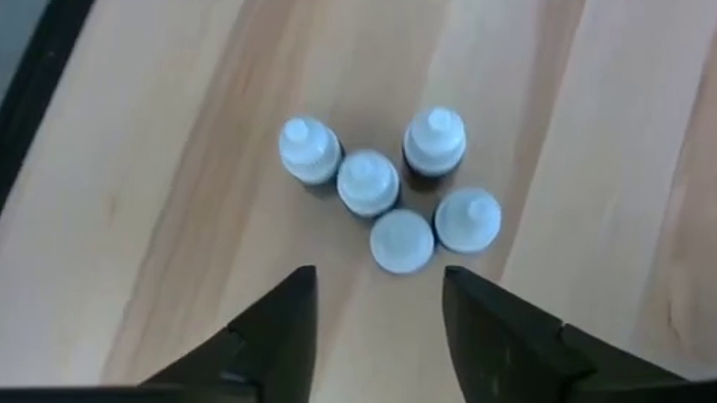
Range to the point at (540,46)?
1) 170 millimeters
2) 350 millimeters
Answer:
1
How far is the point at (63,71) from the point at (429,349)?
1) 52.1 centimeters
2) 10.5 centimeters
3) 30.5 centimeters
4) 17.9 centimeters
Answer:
4
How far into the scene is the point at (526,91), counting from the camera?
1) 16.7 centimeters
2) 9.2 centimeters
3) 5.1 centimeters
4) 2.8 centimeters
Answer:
1
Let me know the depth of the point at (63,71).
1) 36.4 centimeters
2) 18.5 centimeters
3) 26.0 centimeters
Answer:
2
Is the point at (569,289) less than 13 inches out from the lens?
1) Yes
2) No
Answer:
1
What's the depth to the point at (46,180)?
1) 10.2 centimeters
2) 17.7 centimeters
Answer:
2
